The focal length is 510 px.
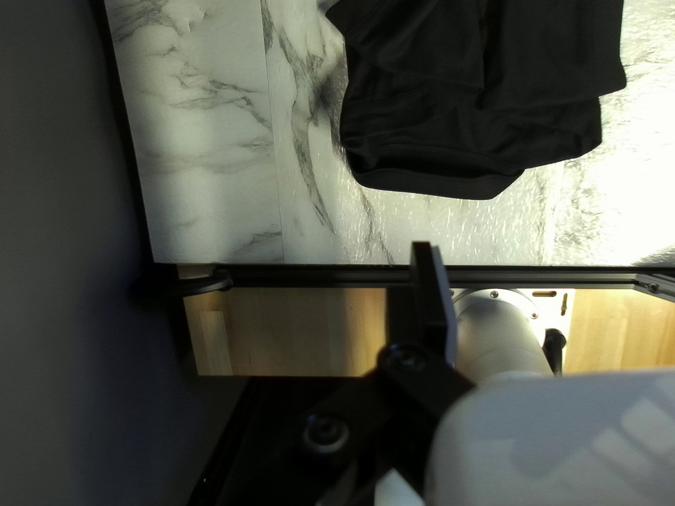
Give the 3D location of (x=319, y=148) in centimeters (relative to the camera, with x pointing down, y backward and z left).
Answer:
(-11.2, -55.0, 1.9)

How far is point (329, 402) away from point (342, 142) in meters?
0.411

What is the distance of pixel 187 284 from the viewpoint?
592mm

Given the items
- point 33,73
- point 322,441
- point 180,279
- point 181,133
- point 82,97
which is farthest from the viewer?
point 180,279

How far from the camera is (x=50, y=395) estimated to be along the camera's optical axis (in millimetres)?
479

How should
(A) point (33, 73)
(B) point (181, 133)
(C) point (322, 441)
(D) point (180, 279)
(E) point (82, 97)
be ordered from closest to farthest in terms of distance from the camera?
(C) point (322, 441)
(A) point (33, 73)
(E) point (82, 97)
(B) point (181, 133)
(D) point (180, 279)

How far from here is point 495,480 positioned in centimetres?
6.2

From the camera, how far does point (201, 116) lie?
0.553 m

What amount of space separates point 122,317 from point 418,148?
0.380 m

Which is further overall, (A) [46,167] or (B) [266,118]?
(B) [266,118]

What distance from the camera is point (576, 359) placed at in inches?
24.04

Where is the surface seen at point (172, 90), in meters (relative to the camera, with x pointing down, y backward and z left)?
(-0.170, -0.546, 0.171)

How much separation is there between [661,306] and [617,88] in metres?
0.265

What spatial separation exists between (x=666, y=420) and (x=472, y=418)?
0.085 ft

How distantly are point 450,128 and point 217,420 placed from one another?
632 mm

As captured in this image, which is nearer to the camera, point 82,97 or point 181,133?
point 82,97

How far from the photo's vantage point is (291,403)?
0.988 meters

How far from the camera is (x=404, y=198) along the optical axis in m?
0.558

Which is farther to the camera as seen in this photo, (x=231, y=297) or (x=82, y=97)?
(x=231, y=297)

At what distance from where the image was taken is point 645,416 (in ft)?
0.219

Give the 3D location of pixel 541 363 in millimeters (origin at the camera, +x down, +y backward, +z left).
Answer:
(101, -450, -186)

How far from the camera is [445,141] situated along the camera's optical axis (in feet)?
1.677

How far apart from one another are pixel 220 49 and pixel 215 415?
1.939 feet
